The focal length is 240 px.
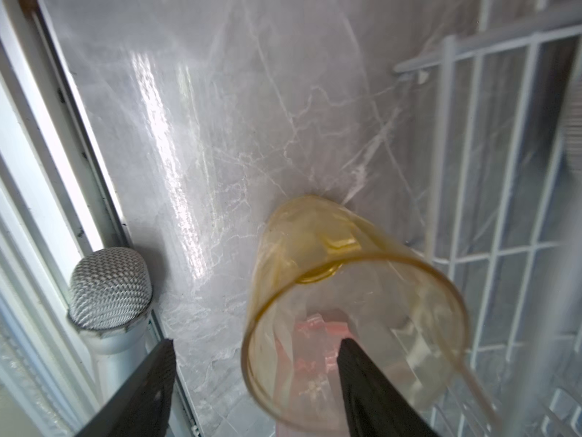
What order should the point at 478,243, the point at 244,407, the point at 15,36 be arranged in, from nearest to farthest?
the point at 15,36
the point at 478,243
the point at 244,407

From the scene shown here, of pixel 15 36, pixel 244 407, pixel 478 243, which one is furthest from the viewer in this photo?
pixel 244 407

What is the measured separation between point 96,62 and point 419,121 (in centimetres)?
18.9

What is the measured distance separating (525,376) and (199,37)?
14.96 inches

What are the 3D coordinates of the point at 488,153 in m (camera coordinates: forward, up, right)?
(0.173, 0.039, 0.124)

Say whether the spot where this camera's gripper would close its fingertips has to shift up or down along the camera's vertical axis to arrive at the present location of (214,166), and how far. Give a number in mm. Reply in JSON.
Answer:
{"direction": "up", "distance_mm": 79}

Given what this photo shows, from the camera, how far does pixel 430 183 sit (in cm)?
17.6

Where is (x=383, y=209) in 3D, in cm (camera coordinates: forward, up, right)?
(17.8, 0.6, 6.2)

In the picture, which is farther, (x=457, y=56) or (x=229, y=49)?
(x=457, y=56)

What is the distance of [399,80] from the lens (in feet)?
0.486

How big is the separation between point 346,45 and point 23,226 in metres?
0.231

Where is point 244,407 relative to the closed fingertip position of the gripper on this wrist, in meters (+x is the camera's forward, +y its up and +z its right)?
(0.141, -0.121, -0.033)

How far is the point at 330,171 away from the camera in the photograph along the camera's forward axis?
0.532 feet

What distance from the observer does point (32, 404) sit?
200mm

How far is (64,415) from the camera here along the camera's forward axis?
0.685 ft

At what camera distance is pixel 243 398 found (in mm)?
231

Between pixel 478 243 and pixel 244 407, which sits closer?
pixel 478 243

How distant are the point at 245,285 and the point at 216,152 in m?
0.095

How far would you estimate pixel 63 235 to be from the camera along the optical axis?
0.152m

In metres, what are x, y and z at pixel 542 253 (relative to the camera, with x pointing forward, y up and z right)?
(0.211, -0.024, 0.187)

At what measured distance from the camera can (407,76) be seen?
0.486 feet

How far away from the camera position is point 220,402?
23.0cm

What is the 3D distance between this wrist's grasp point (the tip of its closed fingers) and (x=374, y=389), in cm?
4.1

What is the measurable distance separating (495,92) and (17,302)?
1.153 ft

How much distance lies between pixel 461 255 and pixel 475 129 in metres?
0.086

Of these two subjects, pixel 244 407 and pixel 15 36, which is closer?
pixel 15 36

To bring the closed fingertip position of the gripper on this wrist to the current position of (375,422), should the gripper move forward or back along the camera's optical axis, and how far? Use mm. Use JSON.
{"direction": "back", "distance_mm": 18}
